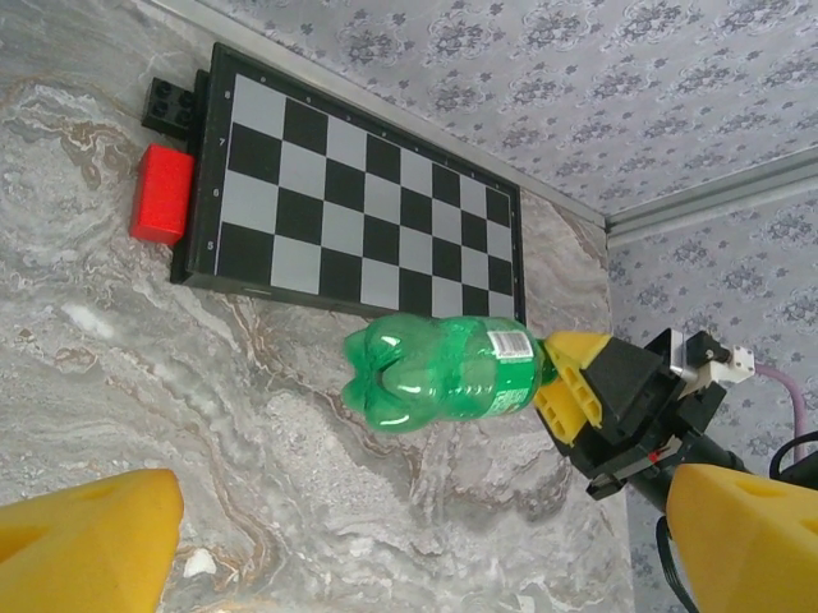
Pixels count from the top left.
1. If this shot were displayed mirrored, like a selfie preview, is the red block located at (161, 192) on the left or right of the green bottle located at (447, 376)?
right
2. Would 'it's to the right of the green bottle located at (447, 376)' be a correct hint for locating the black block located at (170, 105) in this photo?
no
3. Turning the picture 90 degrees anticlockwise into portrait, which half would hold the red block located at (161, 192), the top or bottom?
bottom
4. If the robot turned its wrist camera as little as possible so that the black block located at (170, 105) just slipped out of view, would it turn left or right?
right
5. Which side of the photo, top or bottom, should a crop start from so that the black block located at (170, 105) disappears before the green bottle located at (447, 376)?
top
